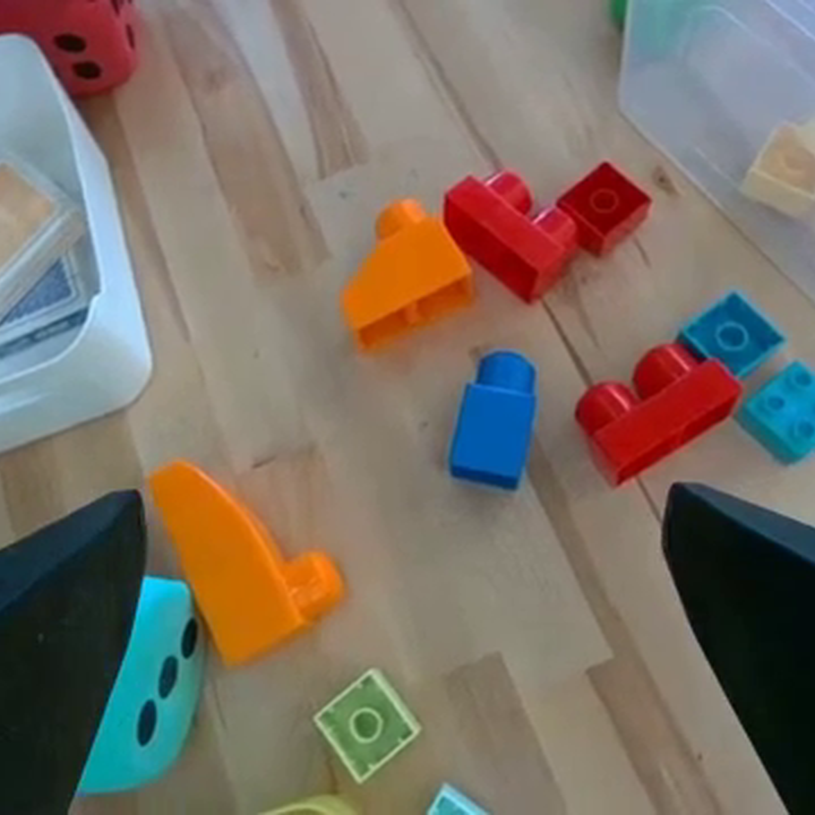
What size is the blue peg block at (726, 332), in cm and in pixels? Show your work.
Real size ≈ 3.3 cm
Edge pixels: (706, 310), (758, 367)
Size in the image = √((758 − 706)² + (367 − 310)²) = 77 px
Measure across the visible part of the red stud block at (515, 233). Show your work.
Real size ≈ 6.5 cm
Edge pixels: (458, 186), (560, 270)
Size in the image = √((560 − 458)² + (270 − 186)²) = 132 px
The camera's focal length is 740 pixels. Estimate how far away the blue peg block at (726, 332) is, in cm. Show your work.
Depth = focal length × real size / size in the image = 740 × 3.3 / 77 = 31.7 cm
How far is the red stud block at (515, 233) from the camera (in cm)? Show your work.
Depth = focal length × real size / size in the image = 740 × 6.5 / 132 = 36.4 cm
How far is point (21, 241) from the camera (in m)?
0.386
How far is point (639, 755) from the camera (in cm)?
30.3
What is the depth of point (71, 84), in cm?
45.2
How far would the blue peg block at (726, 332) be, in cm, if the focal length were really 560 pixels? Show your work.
Depth = focal length × real size / size in the image = 560 × 3.3 / 77 = 24.0 cm
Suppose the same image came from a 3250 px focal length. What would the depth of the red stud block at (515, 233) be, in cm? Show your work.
Depth = focal length × real size / size in the image = 3250 × 6.5 / 132 = 160.0 cm
